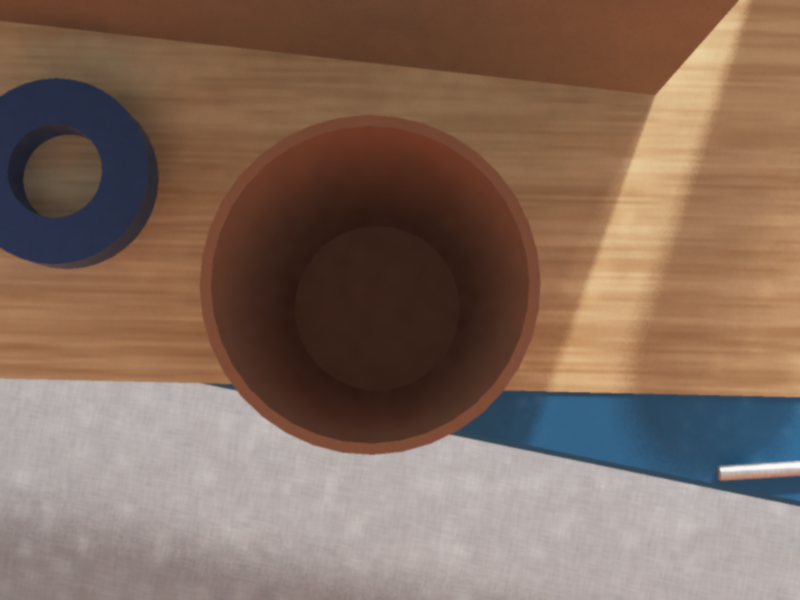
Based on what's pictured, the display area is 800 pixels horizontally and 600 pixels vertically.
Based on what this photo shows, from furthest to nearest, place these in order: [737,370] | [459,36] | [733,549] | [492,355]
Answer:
[733,549] > [737,370] > [459,36] > [492,355]

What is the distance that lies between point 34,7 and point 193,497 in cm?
77.0

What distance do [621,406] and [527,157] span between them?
0.094 metres

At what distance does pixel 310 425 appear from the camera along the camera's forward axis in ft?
1.173

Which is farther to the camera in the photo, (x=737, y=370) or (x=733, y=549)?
(x=733, y=549)

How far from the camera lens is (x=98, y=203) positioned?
1.474 feet

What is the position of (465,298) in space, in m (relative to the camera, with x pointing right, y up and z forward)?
(0.022, 0.001, 0.449)

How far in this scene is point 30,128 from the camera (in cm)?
45.1

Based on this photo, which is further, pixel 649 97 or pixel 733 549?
pixel 733 549

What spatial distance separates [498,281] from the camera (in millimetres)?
392

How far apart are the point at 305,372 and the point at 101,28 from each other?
14.5cm

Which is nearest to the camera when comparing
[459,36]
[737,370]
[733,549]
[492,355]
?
[492,355]

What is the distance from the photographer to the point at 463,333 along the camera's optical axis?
44.4cm

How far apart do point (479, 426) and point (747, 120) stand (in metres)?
0.144

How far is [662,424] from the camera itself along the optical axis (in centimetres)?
46.5

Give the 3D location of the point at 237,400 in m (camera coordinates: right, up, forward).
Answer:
(-0.144, -0.089, 1.172)

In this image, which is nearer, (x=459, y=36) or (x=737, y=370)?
(x=459, y=36)

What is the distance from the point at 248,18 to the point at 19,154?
96 mm

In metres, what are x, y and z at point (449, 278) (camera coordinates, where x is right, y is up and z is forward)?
(0.017, 0.008, 0.463)

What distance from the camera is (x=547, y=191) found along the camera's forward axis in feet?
1.538

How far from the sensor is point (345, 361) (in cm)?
46.1

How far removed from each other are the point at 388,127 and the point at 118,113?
135 millimetres

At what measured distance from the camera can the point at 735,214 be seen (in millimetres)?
468
